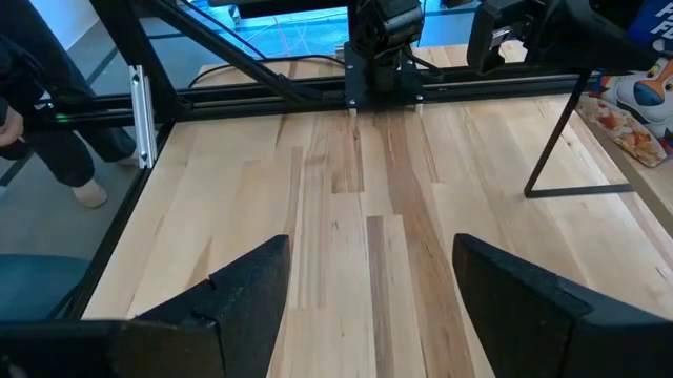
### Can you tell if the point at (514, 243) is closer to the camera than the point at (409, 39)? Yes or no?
yes

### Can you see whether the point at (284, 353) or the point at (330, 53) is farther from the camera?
the point at (330, 53)

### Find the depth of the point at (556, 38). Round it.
about 25 centimetres

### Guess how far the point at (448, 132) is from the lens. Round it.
about 51 centimetres

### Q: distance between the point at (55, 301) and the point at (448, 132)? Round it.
about 54 centimetres

